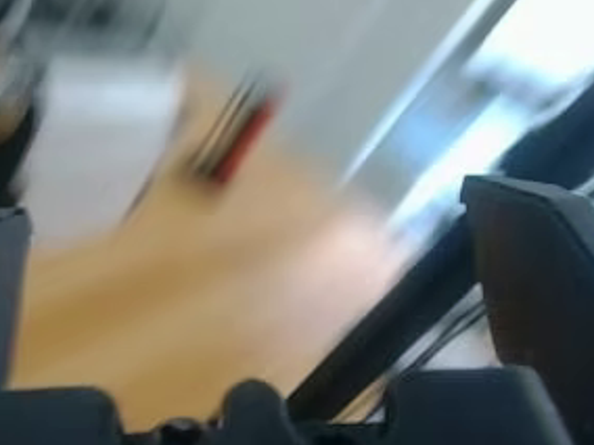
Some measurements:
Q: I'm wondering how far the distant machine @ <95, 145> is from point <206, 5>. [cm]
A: ~258.0 cm
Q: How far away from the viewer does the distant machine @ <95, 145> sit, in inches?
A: ~23.5 in
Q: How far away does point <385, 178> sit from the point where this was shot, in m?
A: ~2.690 m
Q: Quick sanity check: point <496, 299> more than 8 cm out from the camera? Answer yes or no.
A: yes
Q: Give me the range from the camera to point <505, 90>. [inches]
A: ~97.1 in
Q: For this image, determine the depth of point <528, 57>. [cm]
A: ~258.9 cm
